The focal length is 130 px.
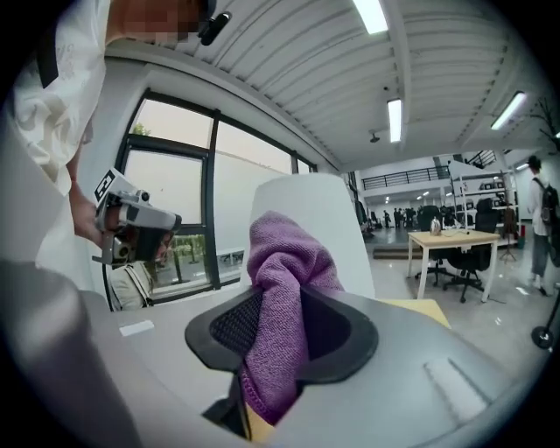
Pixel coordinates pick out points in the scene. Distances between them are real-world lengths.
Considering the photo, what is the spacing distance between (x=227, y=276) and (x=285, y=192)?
161.3 cm

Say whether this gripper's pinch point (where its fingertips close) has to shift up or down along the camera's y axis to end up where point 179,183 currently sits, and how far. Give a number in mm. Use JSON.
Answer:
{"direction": "up", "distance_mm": 427}

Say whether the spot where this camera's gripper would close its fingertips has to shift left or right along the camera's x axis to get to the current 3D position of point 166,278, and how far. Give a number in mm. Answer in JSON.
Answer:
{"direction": "left", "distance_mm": 1111}

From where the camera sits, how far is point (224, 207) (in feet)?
4.845

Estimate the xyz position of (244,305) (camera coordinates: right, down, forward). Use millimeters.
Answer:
(-24, 55, 75)

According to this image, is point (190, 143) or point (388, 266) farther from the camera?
point (388, 266)

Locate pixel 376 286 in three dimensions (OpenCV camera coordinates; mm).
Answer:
(1443, 1006, 1644)

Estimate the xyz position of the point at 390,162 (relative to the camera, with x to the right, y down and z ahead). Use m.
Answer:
(3.083, -1.660, 2.952)

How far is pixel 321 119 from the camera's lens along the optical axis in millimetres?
2017

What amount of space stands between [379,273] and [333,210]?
9.181 feet

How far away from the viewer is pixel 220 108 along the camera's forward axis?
4.388 ft

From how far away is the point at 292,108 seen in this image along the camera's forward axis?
176.0 cm

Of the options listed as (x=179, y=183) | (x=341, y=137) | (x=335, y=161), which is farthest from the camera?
(x=335, y=161)

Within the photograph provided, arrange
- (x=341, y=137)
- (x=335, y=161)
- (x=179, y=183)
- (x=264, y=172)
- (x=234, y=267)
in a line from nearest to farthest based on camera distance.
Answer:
(x=179, y=183) → (x=234, y=267) → (x=264, y=172) → (x=341, y=137) → (x=335, y=161)

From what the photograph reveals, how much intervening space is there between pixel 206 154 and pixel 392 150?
4.306 meters

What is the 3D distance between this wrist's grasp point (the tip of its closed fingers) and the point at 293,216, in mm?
69

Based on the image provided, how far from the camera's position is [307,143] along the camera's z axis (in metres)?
2.503

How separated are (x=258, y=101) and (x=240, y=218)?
160.4 centimetres

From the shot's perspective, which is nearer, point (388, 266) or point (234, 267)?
point (234, 267)

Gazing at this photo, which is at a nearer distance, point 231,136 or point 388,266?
point 231,136

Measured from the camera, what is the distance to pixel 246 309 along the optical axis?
0.249 feet

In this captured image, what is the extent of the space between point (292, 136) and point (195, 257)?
2.376 m

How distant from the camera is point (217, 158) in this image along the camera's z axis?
143.6 centimetres

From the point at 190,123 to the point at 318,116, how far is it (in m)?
2.031

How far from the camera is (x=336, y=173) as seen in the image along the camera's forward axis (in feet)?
12.427

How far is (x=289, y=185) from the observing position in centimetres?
14.1

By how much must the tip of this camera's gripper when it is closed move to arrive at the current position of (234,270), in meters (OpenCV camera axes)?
(-0.585, 0.566, 1.417)
